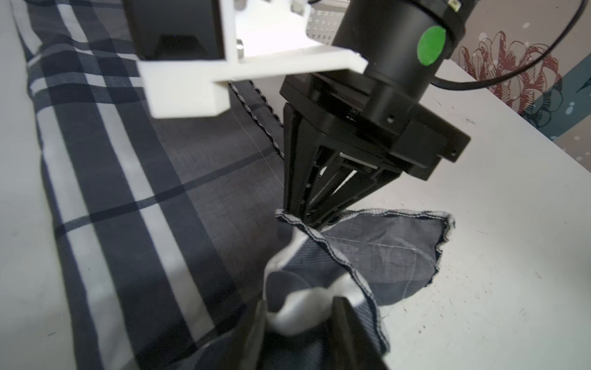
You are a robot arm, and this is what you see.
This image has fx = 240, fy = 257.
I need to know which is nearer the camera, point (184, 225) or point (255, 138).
point (184, 225)
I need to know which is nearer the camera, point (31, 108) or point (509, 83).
point (31, 108)
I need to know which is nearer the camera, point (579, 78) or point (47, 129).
point (47, 129)
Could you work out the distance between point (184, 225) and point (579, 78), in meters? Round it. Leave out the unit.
0.77
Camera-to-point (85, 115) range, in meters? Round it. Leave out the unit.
0.22
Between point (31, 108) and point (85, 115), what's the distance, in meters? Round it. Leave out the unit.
0.05
